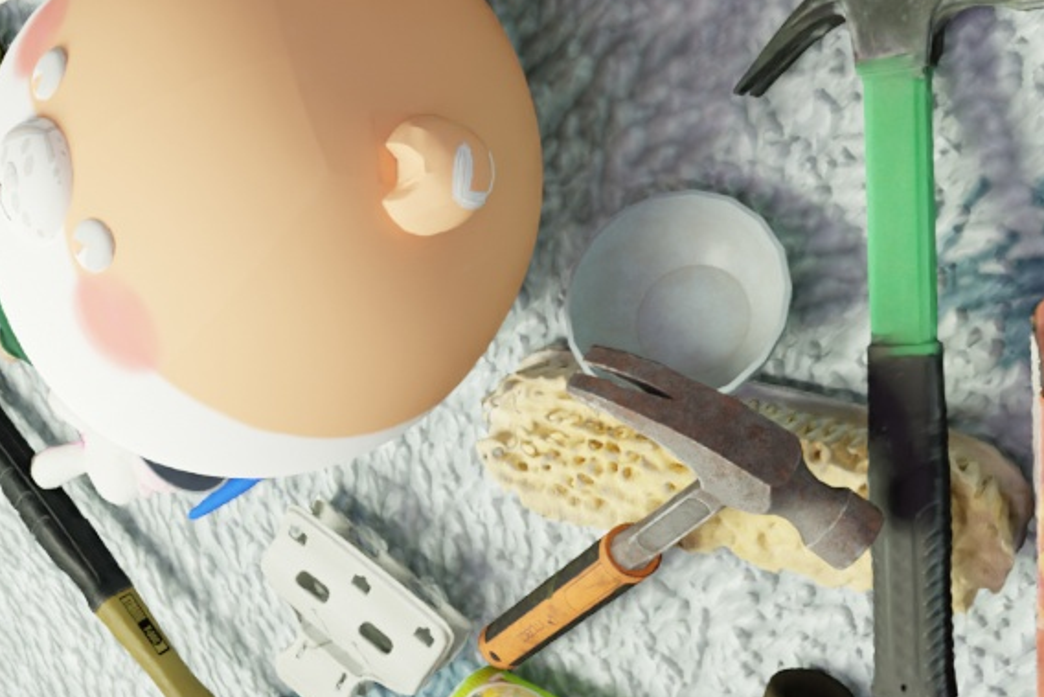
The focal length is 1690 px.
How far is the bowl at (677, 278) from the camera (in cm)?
79.9
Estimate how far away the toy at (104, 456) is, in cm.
109.6
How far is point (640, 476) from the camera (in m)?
0.796
